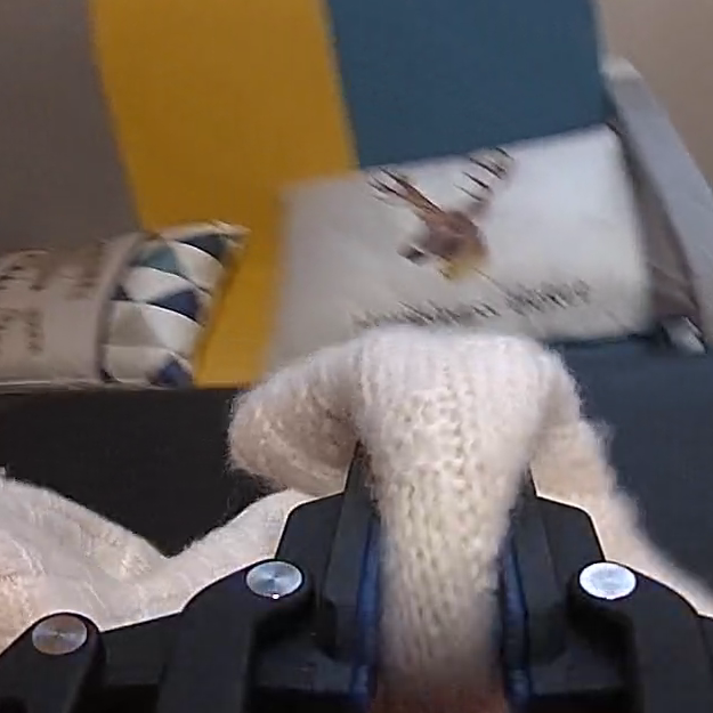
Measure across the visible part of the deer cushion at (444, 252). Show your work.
True size ≈ 44.8 cm
Opposite edges: (281, 273), (639, 228)
Apparent size = √((639 - 281)² + (273 - 228)²) = 361 px
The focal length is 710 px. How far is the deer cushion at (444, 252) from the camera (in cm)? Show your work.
Distance = focal length · true size / apparent size = 710 · 44.8 / 361 = 88.1 cm
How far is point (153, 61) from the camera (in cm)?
97.5
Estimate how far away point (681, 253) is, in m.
0.653
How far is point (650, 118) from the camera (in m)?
0.878
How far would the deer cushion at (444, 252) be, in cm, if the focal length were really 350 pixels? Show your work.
Distance = focal length · true size / apparent size = 350 · 44.8 / 361 = 43.4 cm
